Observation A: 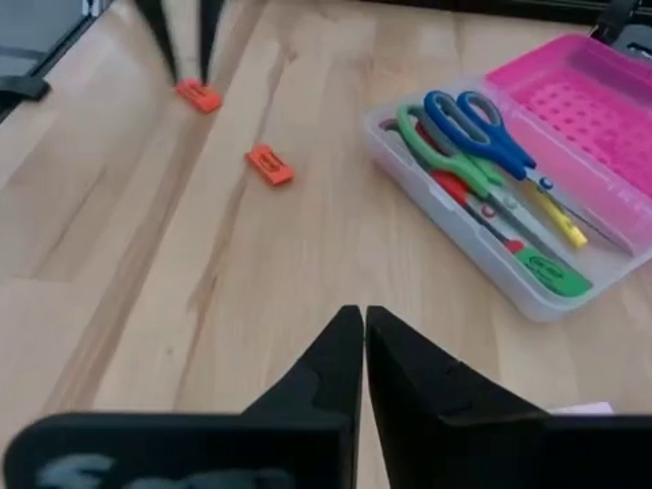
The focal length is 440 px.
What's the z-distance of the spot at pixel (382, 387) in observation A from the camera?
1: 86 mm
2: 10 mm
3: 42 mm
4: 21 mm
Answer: 1
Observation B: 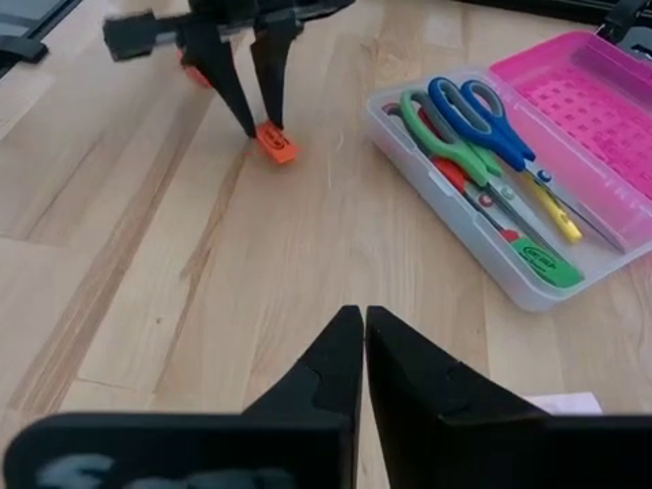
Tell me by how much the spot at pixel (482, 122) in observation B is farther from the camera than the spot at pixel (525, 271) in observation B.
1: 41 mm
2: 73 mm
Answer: 2
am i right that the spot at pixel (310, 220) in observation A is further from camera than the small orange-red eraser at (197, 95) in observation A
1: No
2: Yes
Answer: 1
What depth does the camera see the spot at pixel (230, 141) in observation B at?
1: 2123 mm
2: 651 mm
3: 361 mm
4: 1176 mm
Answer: 3
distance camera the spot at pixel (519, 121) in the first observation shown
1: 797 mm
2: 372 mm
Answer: 2
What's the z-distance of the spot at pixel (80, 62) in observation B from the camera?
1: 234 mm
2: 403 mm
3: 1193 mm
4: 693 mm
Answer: 2
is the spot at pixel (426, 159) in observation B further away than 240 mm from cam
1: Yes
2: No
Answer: 1
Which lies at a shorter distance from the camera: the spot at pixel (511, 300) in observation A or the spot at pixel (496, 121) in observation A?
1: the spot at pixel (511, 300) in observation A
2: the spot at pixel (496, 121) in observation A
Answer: 1
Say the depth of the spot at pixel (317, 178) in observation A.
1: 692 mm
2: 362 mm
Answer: 2
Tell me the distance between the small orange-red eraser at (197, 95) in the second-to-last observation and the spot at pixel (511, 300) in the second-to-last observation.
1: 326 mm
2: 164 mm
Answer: 1
